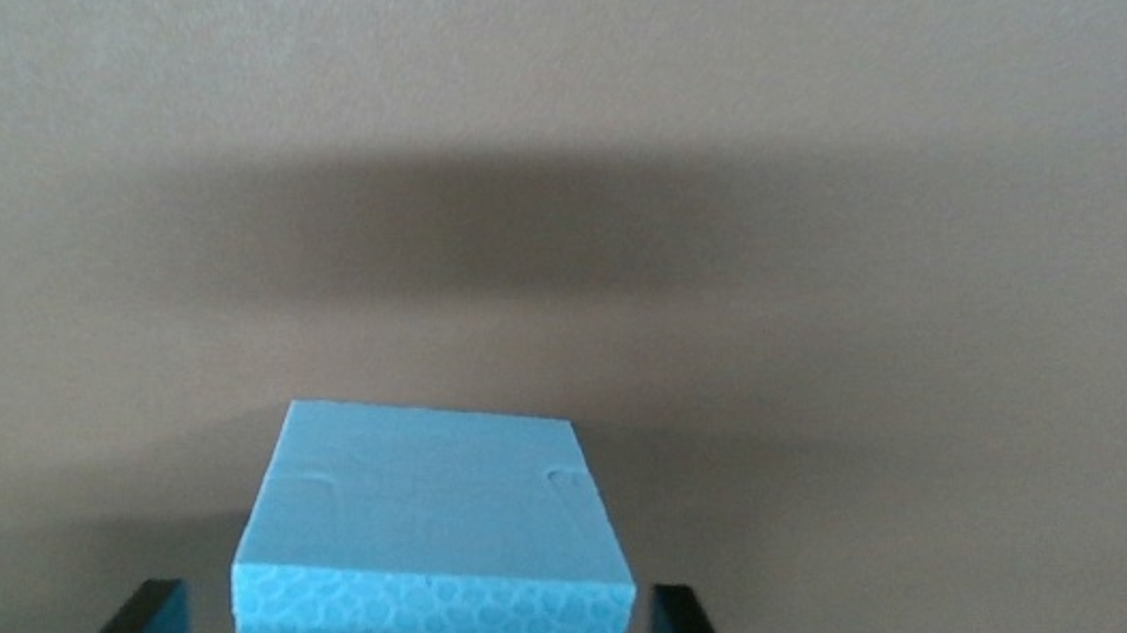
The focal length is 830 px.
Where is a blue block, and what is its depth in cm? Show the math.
Position in the image: (435, 582)
Edges: (234, 598), (631, 598)
Span in the image = 631 − 234 = 397 px
Actual span ≈ 5.9 cm
Distance from the camera = focal length × actual span / span in the image = 830 × 5.9 / 397 = 12.3 cm
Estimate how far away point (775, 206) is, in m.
0.17
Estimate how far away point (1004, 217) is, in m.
0.18
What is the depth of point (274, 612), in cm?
12.2
